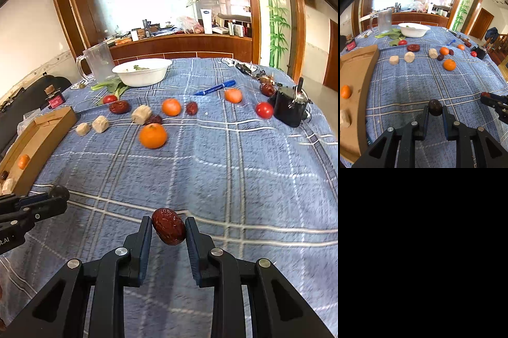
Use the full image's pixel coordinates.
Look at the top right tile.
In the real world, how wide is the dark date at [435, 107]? Approximately 0.021 meters
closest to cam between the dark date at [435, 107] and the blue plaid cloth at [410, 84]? The dark date
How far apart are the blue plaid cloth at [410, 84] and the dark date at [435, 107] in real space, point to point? Approximately 0.091 meters
